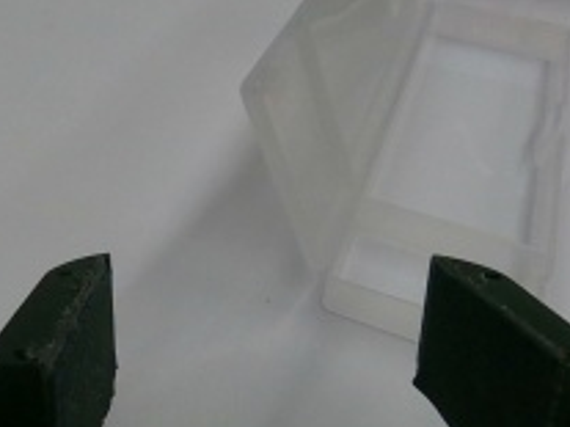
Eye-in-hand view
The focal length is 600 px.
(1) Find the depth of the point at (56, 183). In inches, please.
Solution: About 10.1 inches
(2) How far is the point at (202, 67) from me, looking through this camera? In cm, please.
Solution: About 32.5 centimeters
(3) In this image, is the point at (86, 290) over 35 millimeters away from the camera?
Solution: Yep
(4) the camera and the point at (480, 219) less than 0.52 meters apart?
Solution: Yep
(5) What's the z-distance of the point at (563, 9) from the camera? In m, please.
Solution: About 0.395 meters
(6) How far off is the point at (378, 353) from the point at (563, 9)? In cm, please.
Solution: About 28.7 centimeters
